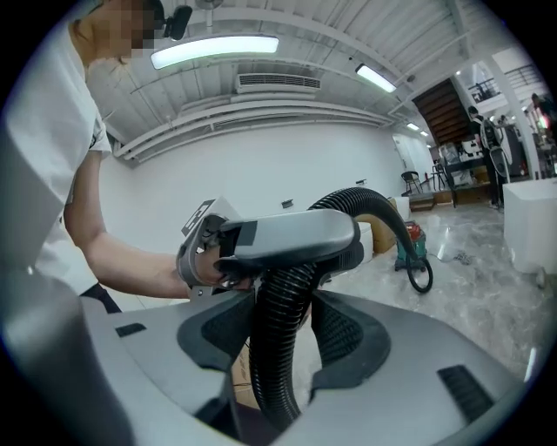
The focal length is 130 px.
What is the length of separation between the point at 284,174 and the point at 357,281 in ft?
5.962

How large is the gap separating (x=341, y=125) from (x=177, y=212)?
3706 millimetres

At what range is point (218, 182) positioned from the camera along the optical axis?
1.768 m

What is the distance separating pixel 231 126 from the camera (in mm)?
1757

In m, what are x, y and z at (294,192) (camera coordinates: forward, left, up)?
(2.090, -0.227, 0.510)

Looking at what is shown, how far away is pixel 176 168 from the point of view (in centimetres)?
158.6

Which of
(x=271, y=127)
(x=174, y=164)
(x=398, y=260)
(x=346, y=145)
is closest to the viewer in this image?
(x=398, y=260)

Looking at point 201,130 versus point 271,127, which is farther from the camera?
point 271,127

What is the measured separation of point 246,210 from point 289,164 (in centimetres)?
104.8

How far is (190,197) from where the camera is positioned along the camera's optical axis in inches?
65.19

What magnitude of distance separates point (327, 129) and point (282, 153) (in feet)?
4.336

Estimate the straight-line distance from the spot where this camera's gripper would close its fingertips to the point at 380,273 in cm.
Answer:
163.3

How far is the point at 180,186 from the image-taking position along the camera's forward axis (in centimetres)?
161.4

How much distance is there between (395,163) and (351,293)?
14.192 feet

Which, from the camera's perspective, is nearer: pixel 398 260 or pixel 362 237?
pixel 398 260

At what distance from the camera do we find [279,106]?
170.1cm

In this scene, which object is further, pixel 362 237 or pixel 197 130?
pixel 197 130

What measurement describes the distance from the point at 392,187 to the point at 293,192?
3.074 m

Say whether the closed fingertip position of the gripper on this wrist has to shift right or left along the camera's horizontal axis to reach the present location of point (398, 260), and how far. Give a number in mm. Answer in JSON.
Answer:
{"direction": "right", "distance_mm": 1261}

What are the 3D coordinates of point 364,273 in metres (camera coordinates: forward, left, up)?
(1.320, -0.967, -0.573)

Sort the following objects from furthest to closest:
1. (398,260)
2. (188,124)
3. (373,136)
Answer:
1. (373,136)
2. (188,124)
3. (398,260)

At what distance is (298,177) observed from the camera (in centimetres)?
212.3

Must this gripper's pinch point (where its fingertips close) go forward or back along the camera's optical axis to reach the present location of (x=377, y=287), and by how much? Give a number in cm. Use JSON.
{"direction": "forward", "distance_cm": 93.4}

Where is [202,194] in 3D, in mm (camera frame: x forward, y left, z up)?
(1704, 1124, 427)

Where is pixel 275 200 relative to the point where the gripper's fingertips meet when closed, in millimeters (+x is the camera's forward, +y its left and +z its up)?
(1893, 72, 417)

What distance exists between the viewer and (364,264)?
1.499m

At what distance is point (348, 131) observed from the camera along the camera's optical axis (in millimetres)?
2541
